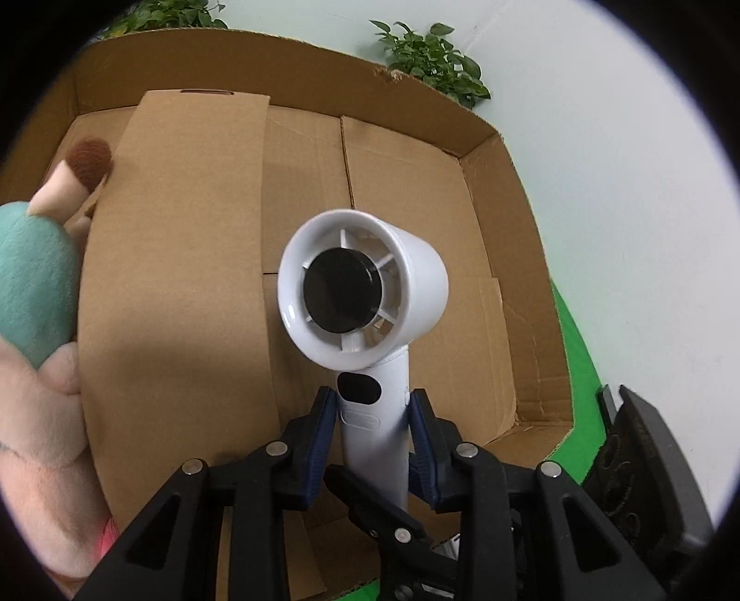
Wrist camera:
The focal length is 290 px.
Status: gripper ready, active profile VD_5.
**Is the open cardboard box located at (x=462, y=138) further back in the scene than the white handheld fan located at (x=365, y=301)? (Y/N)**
Y.

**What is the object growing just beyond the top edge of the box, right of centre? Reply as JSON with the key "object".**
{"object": "leafy green plant"}

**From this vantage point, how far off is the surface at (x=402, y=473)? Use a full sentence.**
In camera coordinates, the surface at (x=402, y=473) has a depth of 108 mm.

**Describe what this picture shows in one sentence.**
A black gripper holds a white handheld fan over an open cardboard box, with a plush toy at the left and green plants behind the box.

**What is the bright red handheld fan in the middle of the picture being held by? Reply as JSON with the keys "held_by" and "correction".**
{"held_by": "black gripper jaws", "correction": "the handheld fan is white, not bright red"}

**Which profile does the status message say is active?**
The active profile is VD_5.

